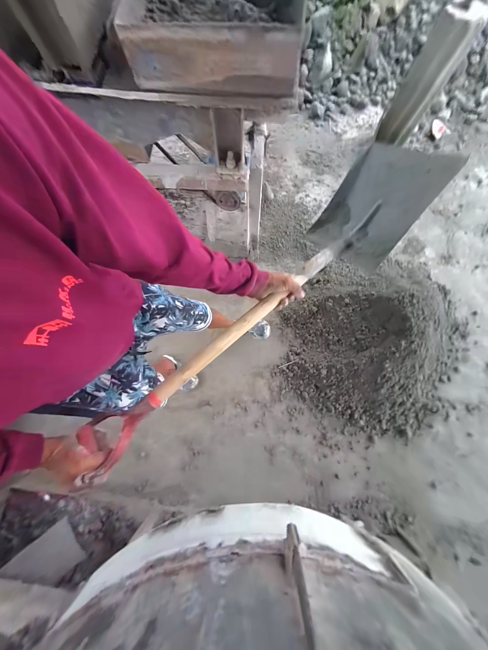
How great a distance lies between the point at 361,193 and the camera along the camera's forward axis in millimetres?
572

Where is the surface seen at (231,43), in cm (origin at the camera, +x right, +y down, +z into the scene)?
(-3.1, -69.8, 51.7)

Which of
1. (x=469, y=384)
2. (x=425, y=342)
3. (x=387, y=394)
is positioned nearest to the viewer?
(x=425, y=342)

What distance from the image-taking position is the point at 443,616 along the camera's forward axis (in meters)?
0.418

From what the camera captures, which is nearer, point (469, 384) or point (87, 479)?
point (87, 479)

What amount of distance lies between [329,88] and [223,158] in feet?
6.421

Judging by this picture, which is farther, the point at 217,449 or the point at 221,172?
the point at 217,449

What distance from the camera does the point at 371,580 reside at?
42.4 cm

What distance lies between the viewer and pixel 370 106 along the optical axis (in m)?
1.873

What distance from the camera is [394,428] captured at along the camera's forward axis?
3.739ft

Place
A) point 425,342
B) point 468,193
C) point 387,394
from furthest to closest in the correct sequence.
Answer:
1. point 468,193
2. point 387,394
3. point 425,342

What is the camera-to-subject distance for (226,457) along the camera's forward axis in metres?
1.122

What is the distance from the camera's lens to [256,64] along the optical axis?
1.795ft

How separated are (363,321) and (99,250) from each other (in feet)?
3.977

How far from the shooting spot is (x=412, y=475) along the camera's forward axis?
110.3 cm

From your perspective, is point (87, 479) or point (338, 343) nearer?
point (87, 479)

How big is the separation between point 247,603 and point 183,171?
1.222 meters

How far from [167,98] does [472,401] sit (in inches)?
77.75

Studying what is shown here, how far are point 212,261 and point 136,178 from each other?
0.163m

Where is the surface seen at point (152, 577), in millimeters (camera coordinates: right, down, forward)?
(-189, 525, 435)

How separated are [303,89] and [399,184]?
212.2cm

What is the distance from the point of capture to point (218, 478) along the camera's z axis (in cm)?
108.7

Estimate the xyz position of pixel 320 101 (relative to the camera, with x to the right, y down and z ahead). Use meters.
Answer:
(0.686, -1.996, 1.863)
